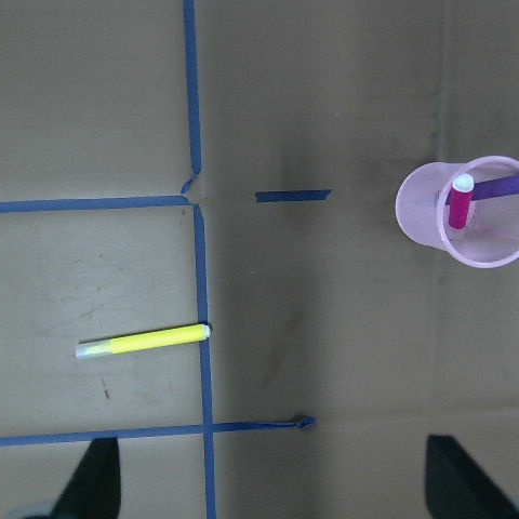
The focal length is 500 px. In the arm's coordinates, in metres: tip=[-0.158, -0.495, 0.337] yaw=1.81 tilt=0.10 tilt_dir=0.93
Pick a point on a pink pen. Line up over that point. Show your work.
Pink pen: pixel (463, 184)
Spot straight below the gripper: (227, 258)
Offset right in the image ≈ 0.174 m
Offset up in the image ≈ 0.074 m
Image right, in the arm's axes = (cos(yaw), sin(yaw)) = (cos(1.81), sin(1.81)) = (-0.237, 0.972)
Image up, in the arm's axes = (-sin(yaw), cos(yaw)) = (-0.972, -0.237)
Move = offset right × image right + offset up × image up = 0.174 × (-0.237, 0.972) + 0.074 × (-0.972, -0.237) = (-0.113, 0.152) m
Target = tip + move = (-0.158, -0.495) + (-0.113, 0.152) = (-0.271, -0.343) m
Length of the move = √((-0.113)² + 0.152²) = 0.189 m
Already lined up (within 0.02 m)? 0.189 ≥ 0.02, so no
